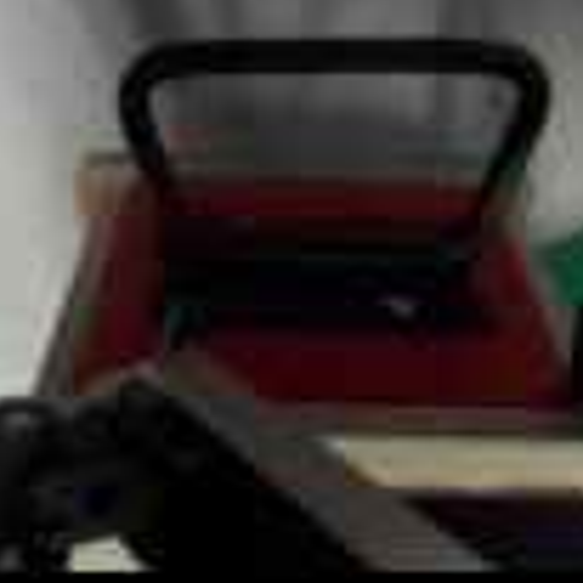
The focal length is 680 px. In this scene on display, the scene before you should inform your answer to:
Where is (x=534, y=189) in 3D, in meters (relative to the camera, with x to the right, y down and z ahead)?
(0.079, -0.034, 0.227)

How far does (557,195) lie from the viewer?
0.231 meters

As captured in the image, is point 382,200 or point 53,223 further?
point 53,223

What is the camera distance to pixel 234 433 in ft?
0.307

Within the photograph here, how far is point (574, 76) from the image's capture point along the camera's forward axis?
205mm

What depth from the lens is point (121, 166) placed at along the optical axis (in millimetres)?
216

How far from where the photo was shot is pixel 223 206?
0.184m

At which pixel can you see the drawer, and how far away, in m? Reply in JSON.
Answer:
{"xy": [331, 206], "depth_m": 0.187}

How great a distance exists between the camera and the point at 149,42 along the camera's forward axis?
0.196m

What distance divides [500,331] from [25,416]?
10.8cm

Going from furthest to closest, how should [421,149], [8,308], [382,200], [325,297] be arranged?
1. [8,308]
2. [421,149]
3. [382,200]
4. [325,297]

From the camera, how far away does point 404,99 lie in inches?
8.22

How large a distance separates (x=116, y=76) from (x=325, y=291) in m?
0.097

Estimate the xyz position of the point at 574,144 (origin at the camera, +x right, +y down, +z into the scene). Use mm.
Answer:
(90, -47, 219)

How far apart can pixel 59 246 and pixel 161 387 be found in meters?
0.153

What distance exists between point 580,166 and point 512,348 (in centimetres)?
9.5

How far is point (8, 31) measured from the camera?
0.633 feet

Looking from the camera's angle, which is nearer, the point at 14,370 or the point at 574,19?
the point at 574,19
